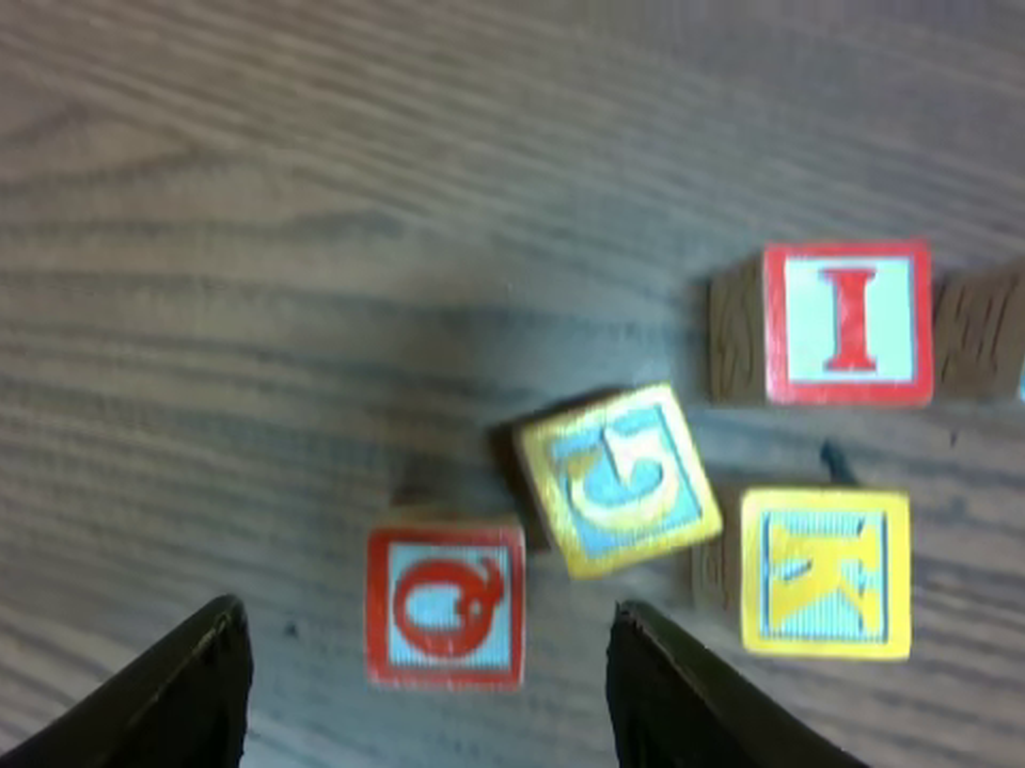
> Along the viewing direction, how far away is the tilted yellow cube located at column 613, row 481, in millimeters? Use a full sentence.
Relative to the camera, the tilted yellow cube located at column 613, row 481 sits at a depth of 127 millimeters.
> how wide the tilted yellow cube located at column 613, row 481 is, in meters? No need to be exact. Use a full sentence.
From the image, the width of the tilted yellow cube located at column 613, row 481 is estimated at 0.03 meters.
